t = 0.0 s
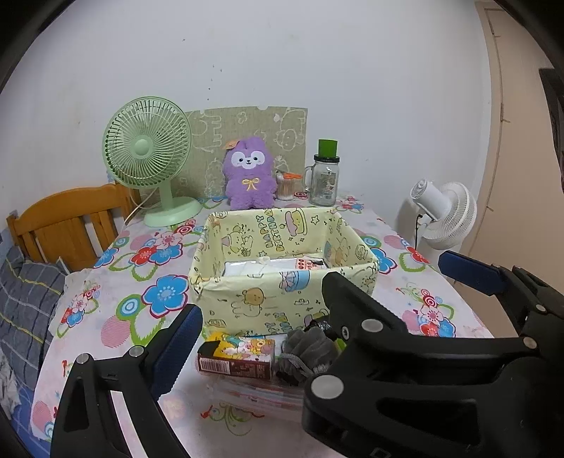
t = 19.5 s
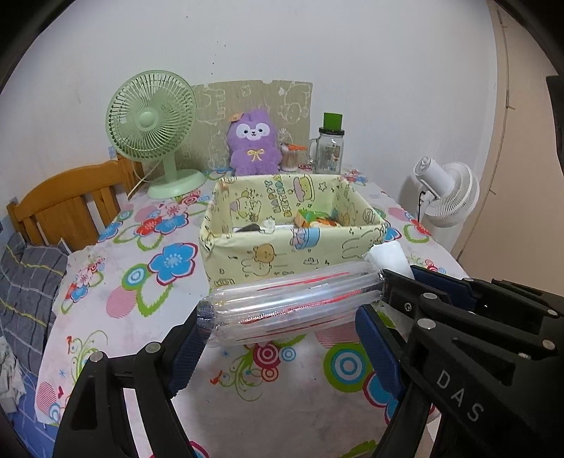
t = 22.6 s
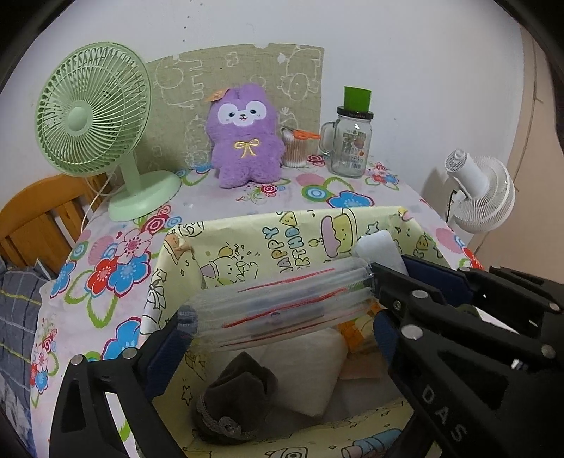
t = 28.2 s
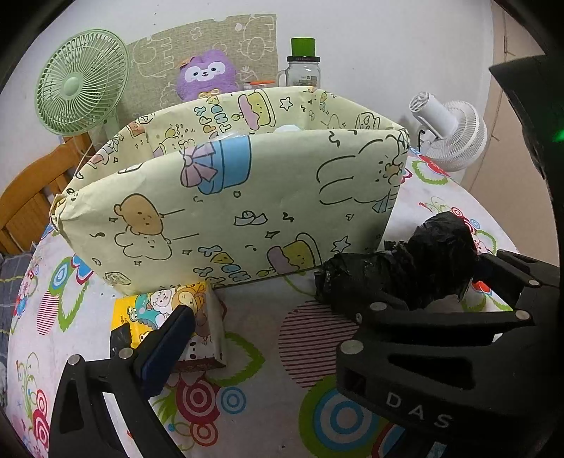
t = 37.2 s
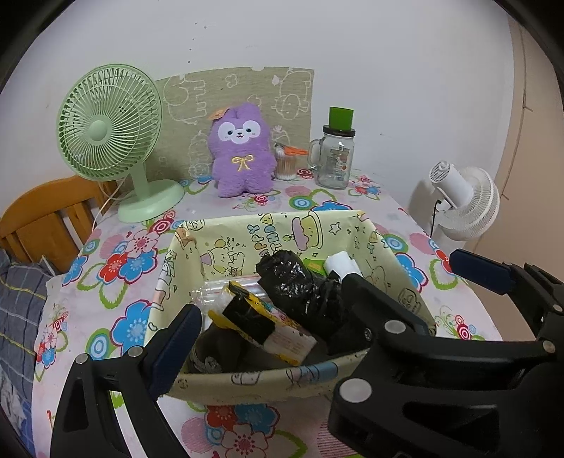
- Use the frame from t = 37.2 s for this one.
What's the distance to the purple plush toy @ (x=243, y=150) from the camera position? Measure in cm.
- 40.6 cm
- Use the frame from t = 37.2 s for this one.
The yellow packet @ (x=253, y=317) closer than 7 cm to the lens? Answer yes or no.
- No
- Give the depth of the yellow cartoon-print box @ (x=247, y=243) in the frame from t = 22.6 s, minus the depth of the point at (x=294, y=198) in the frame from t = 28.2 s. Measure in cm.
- 6.5 cm
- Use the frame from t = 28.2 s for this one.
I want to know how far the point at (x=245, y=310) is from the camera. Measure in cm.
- 13.4 cm
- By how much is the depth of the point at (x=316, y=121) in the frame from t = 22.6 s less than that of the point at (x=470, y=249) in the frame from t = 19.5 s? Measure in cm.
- 50.0 cm
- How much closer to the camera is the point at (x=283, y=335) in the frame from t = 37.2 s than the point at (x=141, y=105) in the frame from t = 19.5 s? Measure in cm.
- 16.8 cm
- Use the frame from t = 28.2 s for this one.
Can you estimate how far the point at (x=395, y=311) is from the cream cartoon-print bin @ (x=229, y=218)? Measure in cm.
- 7.9 cm
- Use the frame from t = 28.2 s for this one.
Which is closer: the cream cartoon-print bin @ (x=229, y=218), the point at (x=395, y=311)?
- The point at (x=395, y=311)
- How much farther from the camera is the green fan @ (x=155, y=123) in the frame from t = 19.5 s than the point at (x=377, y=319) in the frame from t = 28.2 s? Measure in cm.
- 27.1 cm
